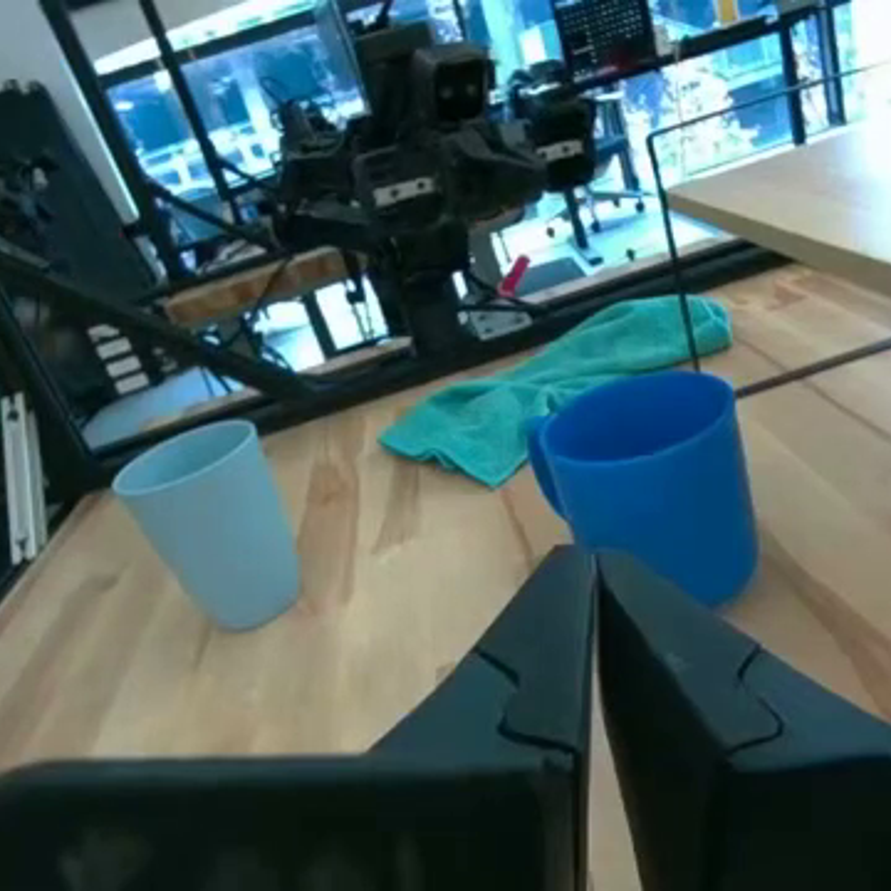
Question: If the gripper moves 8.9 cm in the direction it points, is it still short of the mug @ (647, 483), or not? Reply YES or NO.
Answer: YES

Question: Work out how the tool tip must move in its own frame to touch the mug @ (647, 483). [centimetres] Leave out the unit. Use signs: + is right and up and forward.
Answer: [3.5, -7.2, 19.8]

